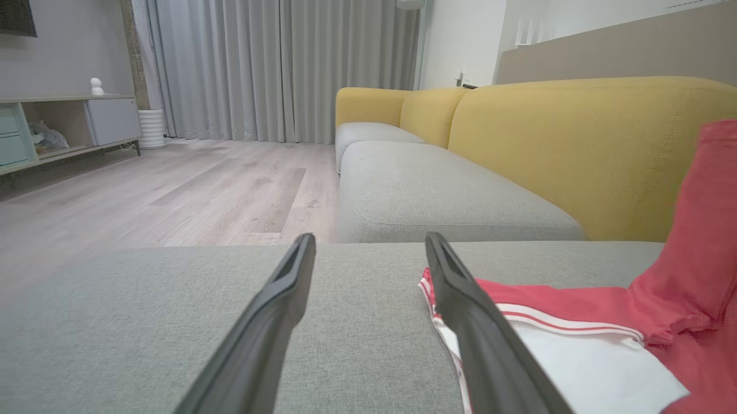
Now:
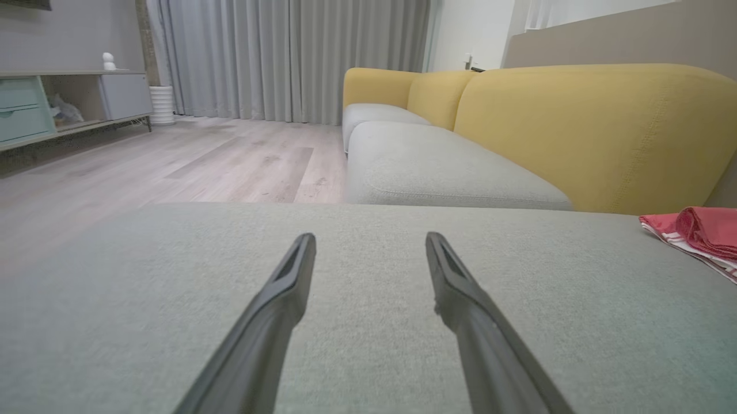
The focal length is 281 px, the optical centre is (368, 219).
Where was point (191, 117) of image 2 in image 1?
[182, 139]
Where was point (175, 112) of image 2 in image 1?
[166, 135]
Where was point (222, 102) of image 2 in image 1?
[214, 124]
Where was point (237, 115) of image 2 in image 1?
[229, 136]
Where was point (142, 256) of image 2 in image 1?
[65, 339]
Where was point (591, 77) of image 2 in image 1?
[591, 93]
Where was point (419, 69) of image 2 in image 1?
[410, 86]
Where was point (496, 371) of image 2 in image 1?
on the gripper
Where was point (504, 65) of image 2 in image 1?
[497, 81]
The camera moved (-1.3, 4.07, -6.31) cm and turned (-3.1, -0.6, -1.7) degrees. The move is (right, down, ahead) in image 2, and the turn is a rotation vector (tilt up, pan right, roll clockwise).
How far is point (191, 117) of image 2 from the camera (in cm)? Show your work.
In image 1: (182, 139)
Lens distortion: small
With the camera's turn undone = (182, 139) rotated by (3.1, 0.6, 1.7) degrees = (186, 117)
Parallax in x = 186 - 191 = -5 px, too small to triangulate
Depth by eye ≈ 332.7 cm
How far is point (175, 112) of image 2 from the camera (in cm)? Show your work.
In image 1: (166, 135)
Lens distortion: small
With the camera's turn undone = (166, 135) rotated by (3.1, 0.6, 1.7) degrees = (170, 113)
Parallax in x = 170 - 175 = -5 px, too small to triangulate
Depth by eye ≈ 331.7 cm
